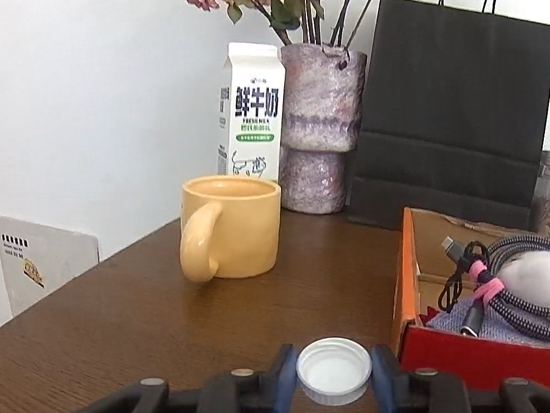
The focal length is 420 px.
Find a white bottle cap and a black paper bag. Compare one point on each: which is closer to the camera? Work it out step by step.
White bottle cap: at (334, 371), depth: about 13.2 cm
Black paper bag: at (455, 131), depth: about 52.9 cm
Depths: 13.2 < 52.9
Closer: white bottle cap
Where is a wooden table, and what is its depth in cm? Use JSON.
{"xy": [126, 326], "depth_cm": 27.6}
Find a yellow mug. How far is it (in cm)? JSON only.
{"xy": [238, 226], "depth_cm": 35.3}
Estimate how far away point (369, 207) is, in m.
0.581
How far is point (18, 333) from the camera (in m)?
0.238
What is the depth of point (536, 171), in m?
0.517
